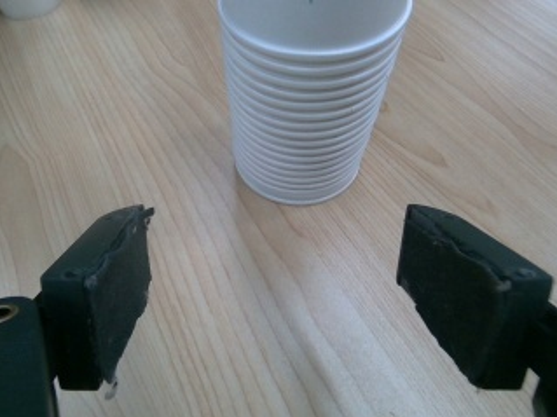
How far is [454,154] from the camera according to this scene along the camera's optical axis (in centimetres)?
22.8

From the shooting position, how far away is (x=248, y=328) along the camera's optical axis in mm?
173

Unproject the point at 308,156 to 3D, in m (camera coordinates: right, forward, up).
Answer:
(0.013, 0.172, 0.023)

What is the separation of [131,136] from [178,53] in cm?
8.3

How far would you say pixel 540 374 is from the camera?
0.071 m

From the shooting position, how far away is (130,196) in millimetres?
208

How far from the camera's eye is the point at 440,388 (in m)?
0.163

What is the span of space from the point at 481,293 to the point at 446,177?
0.159m

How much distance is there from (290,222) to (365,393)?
0.282 feet

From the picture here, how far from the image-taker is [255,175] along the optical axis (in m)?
0.196

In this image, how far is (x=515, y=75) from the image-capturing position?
26.3 centimetres

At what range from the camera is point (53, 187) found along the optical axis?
0.688 ft

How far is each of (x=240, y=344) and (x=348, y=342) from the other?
0.157 feet

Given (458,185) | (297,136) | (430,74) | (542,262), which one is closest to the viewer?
(297,136)

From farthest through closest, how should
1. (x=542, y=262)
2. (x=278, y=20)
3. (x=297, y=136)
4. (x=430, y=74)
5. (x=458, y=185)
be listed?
(x=430, y=74) > (x=458, y=185) > (x=542, y=262) > (x=297, y=136) > (x=278, y=20)

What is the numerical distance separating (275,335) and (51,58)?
258mm

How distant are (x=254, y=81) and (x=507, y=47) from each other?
22.3 centimetres

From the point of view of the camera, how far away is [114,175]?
21.5 centimetres

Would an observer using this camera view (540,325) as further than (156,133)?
No

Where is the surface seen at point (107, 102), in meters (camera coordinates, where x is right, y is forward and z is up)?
(-0.115, 0.245, 0.072)

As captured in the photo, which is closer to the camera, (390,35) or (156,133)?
(390,35)

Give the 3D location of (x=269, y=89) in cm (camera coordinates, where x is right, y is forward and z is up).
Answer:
(-0.4, 14.3, 4.5)
